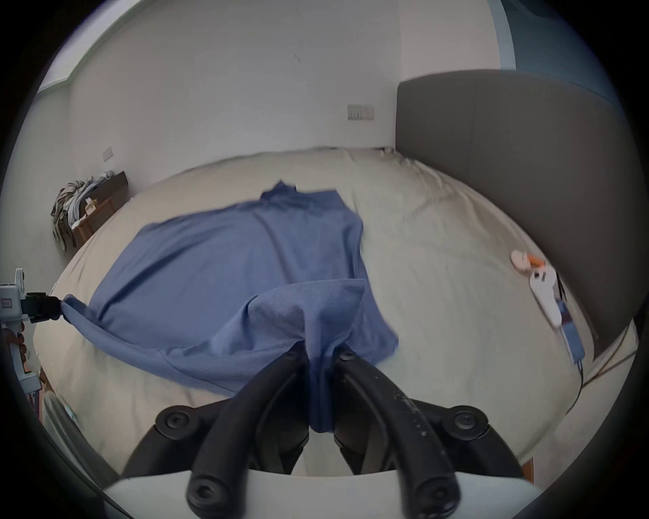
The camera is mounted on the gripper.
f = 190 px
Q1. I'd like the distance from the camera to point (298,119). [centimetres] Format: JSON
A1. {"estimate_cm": 102.1}

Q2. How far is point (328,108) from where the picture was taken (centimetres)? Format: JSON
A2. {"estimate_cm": 98.7}

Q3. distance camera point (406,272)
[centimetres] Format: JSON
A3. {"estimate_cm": 28.9}

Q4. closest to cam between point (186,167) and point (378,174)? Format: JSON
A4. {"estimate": "point (378,174)"}

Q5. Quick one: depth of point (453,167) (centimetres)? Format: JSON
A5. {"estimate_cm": 62.7}

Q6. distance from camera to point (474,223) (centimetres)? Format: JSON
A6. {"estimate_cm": 40.4}

